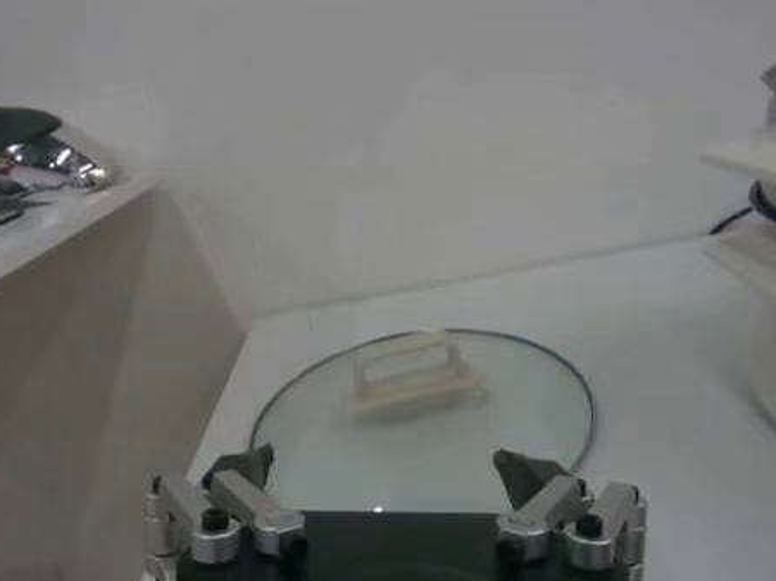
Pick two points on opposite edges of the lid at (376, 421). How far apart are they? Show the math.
Real size ~ 28.0 cm
Endpoints: (257, 421), (592, 421)
Size in pixels = 592 - 257 = 335 px
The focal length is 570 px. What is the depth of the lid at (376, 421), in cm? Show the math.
Depth = focal length * real size / size in pixels = 570 * 28.0 / 335 = 47.6 cm
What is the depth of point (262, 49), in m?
0.611
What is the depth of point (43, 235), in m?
0.445
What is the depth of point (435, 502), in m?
0.385
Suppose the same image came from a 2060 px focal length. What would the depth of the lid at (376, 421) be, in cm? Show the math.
Depth = focal length * real size / size in pixels = 2060 * 28.0 / 335 = 172.2 cm
